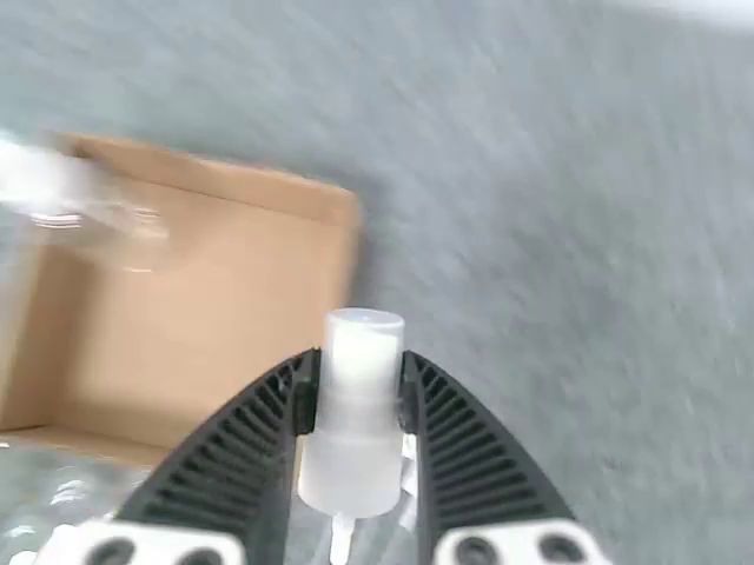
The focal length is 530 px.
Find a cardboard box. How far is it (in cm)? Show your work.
Position in the image: (119, 359)
Endpoints: (142, 463), (206, 160)
Span in the image = sqrt((206 - 142)^2 + (463 - 160)^2) = 310 px
True span ≈ 17.7 cm
Depth = focal length * true span / span in the image = 530 * 17.7 / 310 = 30.3 cm
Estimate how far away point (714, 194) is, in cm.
39.3
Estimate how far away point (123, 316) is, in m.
0.335
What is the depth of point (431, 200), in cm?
38.8
